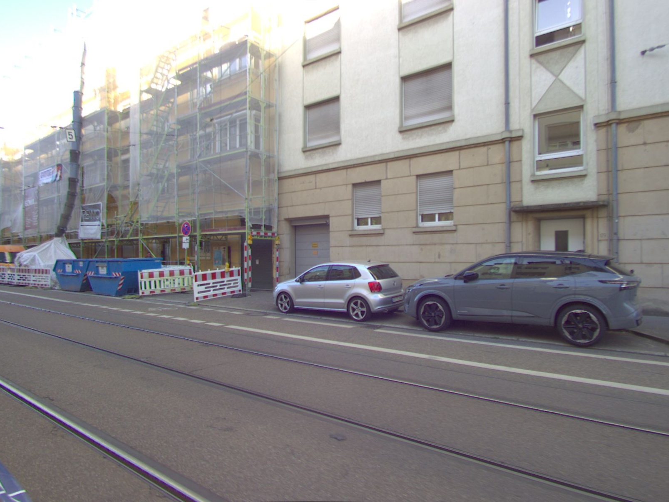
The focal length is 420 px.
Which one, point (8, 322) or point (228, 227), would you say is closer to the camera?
point (8, 322)

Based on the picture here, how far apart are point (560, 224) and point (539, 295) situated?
4.63 meters

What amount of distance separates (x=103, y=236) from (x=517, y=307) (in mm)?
25904

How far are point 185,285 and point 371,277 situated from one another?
9.92 meters

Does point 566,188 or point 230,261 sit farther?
point 230,261

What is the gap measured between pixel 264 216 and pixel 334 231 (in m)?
2.90

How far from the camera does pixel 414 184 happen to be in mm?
13400

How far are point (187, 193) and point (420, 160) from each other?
1233 centimetres

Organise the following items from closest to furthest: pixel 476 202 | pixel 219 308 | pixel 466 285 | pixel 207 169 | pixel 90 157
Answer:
pixel 466 285, pixel 476 202, pixel 219 308, pixel 207 169, pixel 90 157

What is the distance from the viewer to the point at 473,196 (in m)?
12.3

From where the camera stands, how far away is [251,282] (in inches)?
599

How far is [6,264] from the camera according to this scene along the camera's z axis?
25.5 m

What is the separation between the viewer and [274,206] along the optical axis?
54.3 feet

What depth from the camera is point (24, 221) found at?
29687mm

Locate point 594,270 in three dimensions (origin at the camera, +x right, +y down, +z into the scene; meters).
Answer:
(4.48, 0.33, 7.45)

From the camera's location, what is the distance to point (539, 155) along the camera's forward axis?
11.5m

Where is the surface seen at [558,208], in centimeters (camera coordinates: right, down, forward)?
(577, -105, 1109)

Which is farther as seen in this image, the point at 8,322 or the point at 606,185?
the point at 606,185

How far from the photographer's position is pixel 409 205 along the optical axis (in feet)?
44.3

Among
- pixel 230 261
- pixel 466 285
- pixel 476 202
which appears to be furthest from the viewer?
pixel 230 261

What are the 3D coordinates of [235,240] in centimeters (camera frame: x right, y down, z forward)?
(-447, -47, 1850)

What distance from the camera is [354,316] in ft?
33.6

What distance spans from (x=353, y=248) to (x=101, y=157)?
53.5 feet
